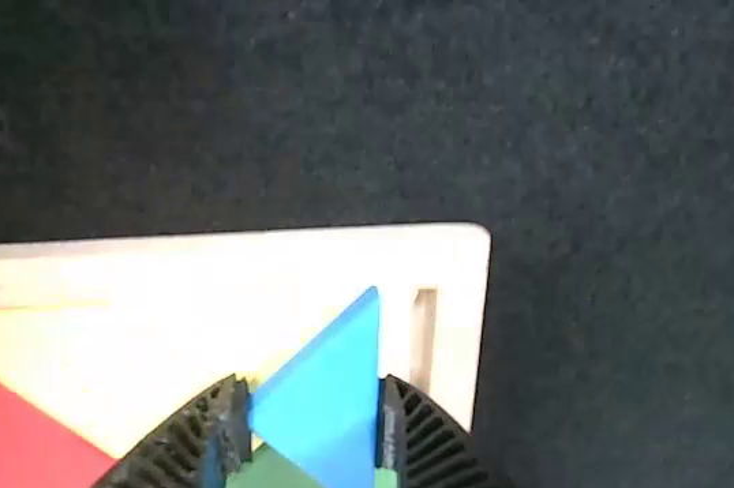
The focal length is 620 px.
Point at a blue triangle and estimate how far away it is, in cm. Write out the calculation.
Location: (314, 409)
Edges: (252, 396), (376, 402)
Size in the image = √((376 − 252)² + (402 − 396)²) = 124 px
Real size ≈ 2.5 cm
Distance from the camera = focal length × real size ÷ size in the image = 620 × 2.5 ÷ 124 = 12.5 cm
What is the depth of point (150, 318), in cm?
12.9
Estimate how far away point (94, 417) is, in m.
0.14
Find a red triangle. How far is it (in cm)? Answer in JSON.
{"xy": [23, 469], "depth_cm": 13.9}
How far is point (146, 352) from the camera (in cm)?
13.2
